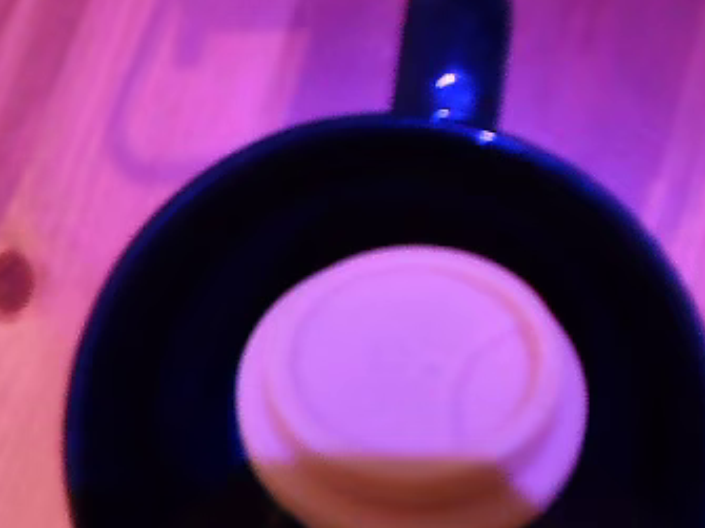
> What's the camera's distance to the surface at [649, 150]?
about 0.223 m
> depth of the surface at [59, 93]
about 0.227 m
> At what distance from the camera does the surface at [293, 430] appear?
about 0.085 m
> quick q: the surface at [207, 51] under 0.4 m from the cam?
yes
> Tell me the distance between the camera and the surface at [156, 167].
about 0.224 m
